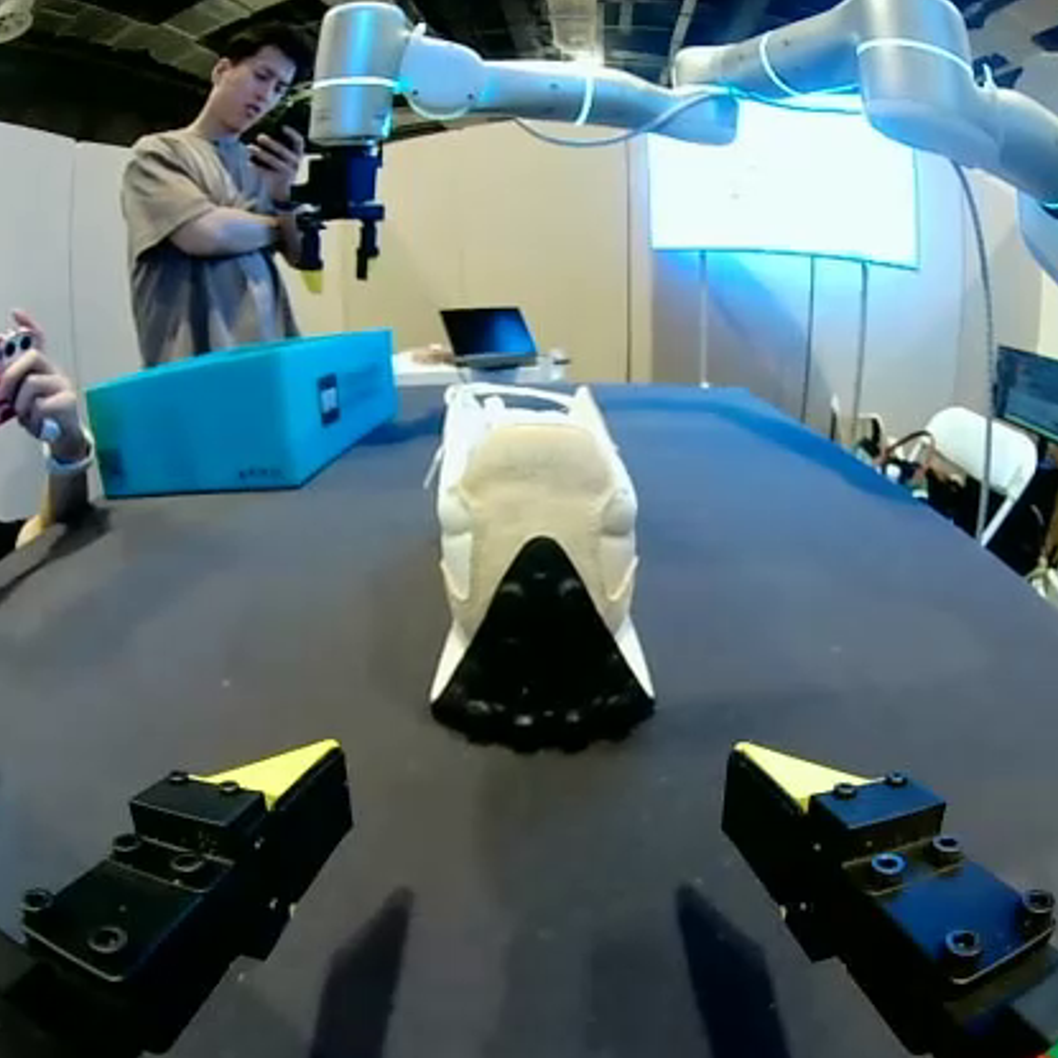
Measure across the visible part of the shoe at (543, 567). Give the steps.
Physical size ≈ 7.0 cm
Edges: (442, 567), (636, 567)
Apparent size = 636 - 442 = 194 px
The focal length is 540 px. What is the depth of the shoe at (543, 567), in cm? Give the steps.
Depth = focal length · physical size / apparent size = 540 · 7.0 / 194 = 19.5 cm
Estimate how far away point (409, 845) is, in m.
0.16
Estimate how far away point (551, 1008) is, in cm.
10.6
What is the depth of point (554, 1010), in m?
0.11
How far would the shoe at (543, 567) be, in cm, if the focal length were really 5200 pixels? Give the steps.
Depth = focal length · physical size / apparent size = 5200 · 7.0 / 194 = 187.6 cm
